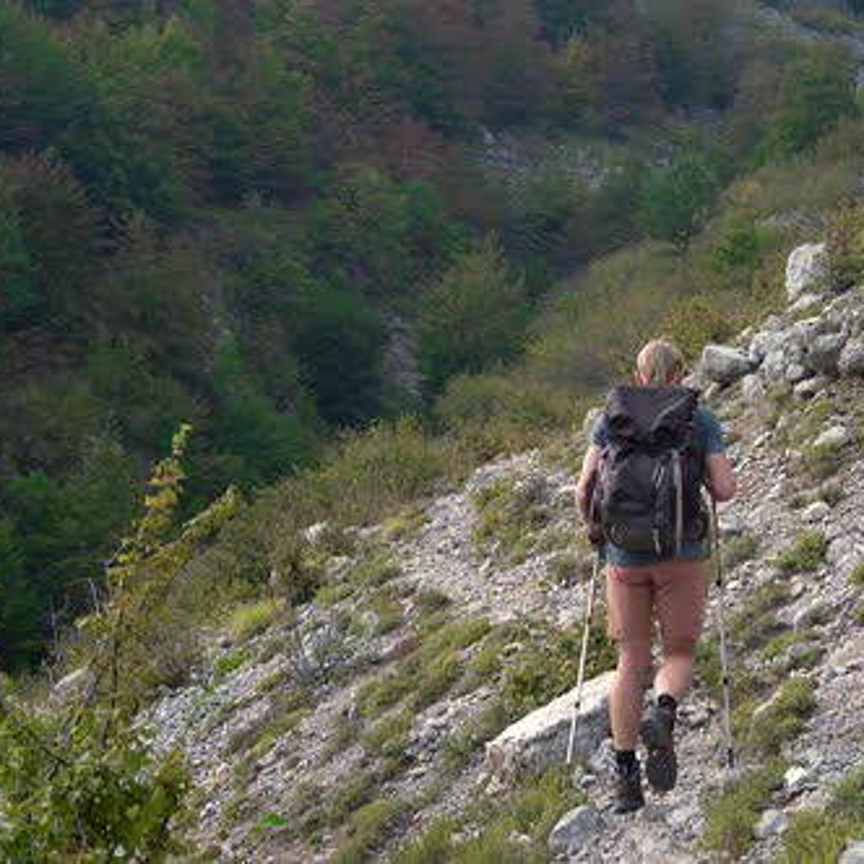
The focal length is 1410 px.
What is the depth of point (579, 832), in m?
6.85
